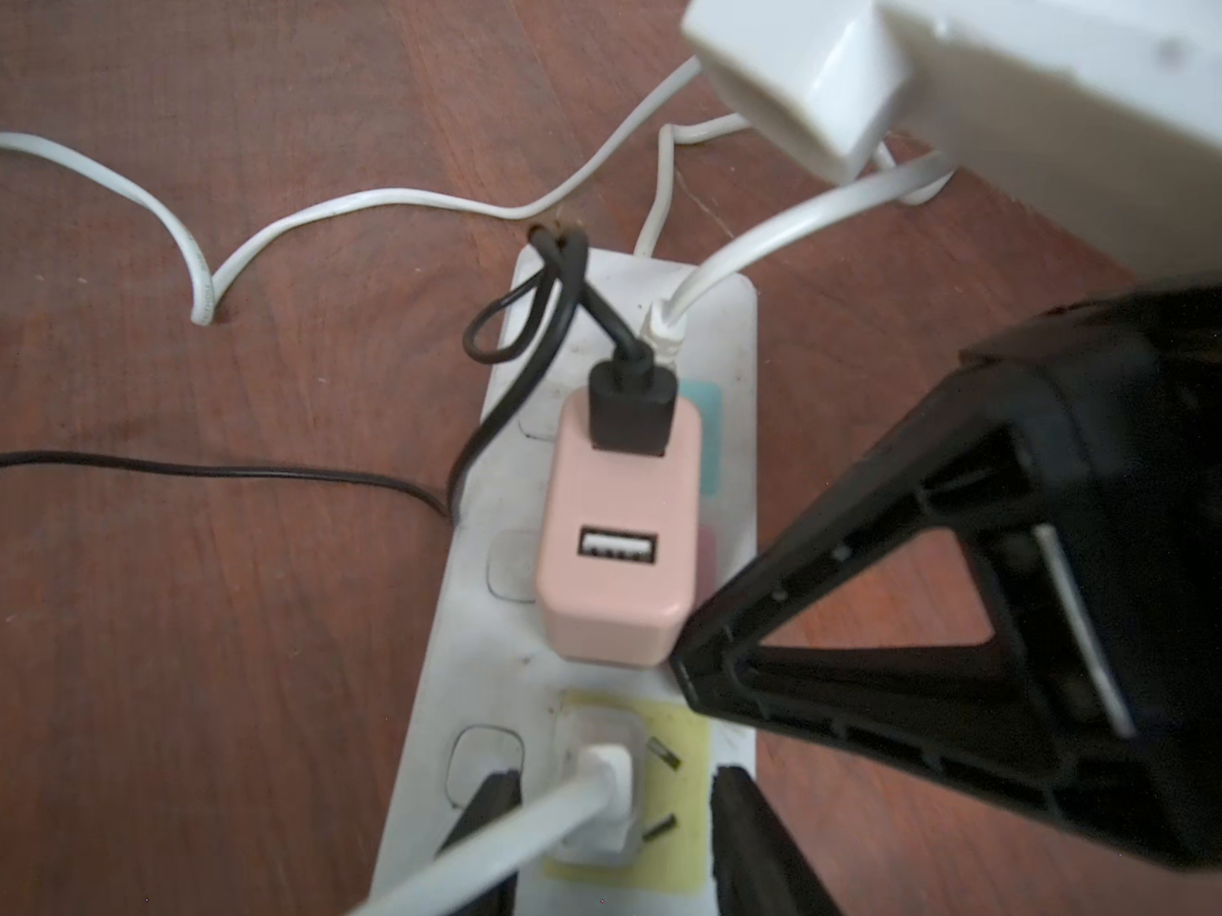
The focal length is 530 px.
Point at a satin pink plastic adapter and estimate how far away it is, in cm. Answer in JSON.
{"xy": [625, 503], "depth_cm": 10.9}
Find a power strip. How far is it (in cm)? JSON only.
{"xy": [499, 686], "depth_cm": 14.3}
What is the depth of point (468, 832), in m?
0.077
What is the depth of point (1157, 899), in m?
0.140
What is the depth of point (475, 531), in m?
0.159
